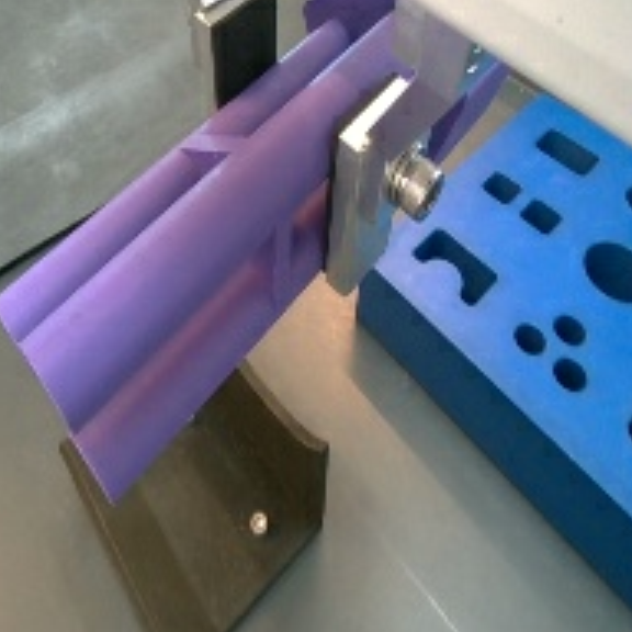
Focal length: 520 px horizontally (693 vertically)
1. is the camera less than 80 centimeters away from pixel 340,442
Yes.
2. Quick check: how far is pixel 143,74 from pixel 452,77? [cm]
About 42.8 centimeters.
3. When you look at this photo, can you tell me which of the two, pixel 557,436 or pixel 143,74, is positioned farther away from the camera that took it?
Pixel 143,74.
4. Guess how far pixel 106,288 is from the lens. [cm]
About 8.7 centimeters.
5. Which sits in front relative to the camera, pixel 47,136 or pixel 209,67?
Pixel 209,67.
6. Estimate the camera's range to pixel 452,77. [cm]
About 10.1 centimeters.
